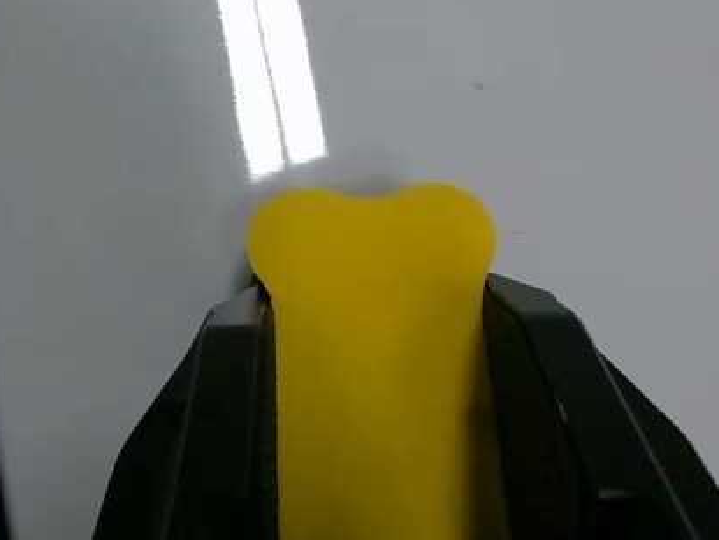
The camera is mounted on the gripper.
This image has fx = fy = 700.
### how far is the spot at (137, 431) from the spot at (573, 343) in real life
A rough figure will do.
5 cm.

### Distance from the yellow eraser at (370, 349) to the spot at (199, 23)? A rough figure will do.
6 cm.

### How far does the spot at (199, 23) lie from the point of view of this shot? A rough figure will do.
11 cm.

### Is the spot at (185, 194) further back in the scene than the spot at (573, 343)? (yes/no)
Yes.

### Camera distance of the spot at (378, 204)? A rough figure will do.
10 cm.

